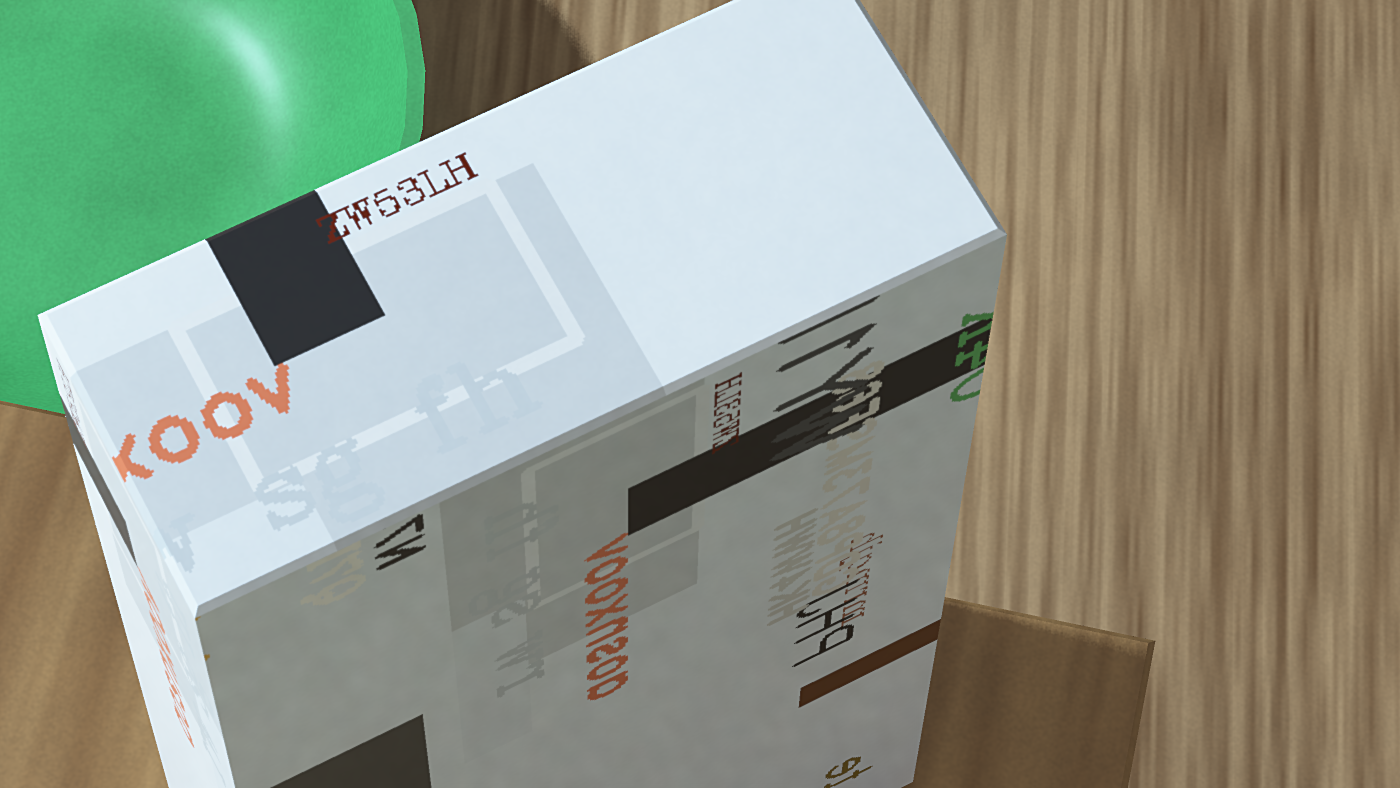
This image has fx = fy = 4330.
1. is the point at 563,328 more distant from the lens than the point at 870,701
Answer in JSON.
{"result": false}
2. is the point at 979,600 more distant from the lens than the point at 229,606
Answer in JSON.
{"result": true}
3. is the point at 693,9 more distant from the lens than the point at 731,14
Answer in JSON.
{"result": true}
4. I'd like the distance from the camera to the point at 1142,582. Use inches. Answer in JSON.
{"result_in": 28.6}
